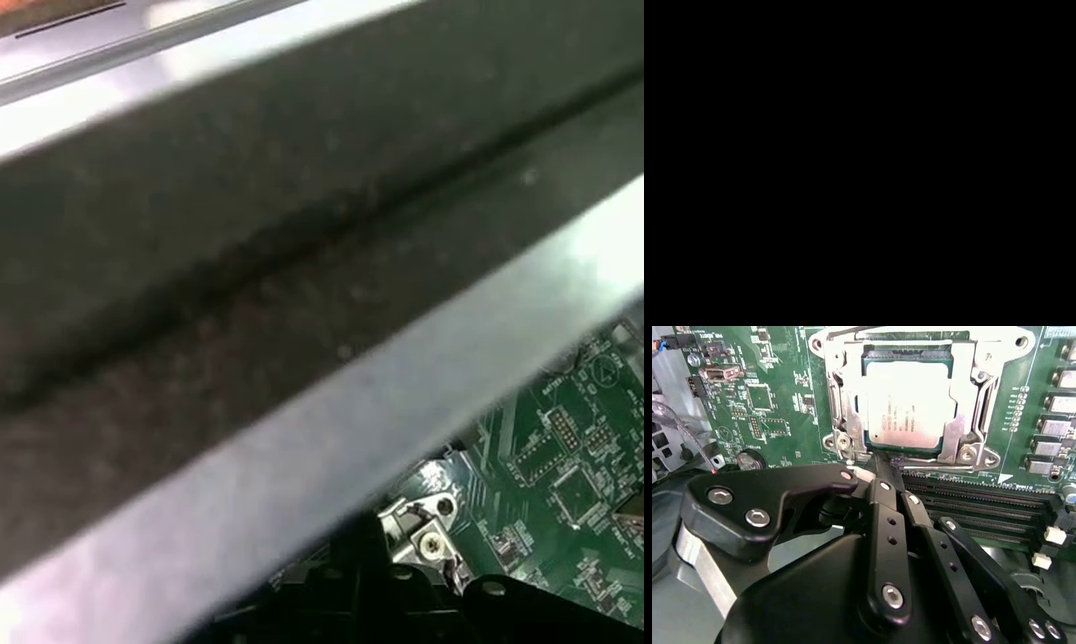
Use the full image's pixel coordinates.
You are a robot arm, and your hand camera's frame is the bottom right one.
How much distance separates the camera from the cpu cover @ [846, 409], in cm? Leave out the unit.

14.2

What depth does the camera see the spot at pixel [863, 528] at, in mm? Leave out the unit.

96

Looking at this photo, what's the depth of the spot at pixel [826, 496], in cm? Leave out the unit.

10.5

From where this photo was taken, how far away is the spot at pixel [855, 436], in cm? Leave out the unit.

15.0

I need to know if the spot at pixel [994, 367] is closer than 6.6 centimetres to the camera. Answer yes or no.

no

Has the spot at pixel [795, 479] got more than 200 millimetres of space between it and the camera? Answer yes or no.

no

